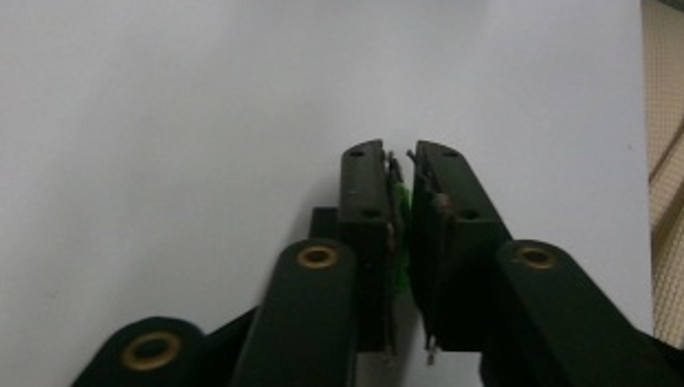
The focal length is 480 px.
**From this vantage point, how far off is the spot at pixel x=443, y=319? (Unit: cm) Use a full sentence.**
The spot at pixel x=443, y=319 is at a depth of 8 centimeters.

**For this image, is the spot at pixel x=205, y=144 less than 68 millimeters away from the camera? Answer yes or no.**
No.

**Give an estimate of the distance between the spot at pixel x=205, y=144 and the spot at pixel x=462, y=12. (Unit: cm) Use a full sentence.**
Taking depth into account, the spot at pixel x=205, y=144 and the spot at pixel x=462, y=12 are 9 centimeters apart.

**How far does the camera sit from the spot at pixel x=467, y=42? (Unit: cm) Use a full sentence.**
The camera is separated from the spot at pixel x=467, y=42 by 14 centimeters.

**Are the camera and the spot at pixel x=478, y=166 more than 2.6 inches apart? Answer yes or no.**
Yes.

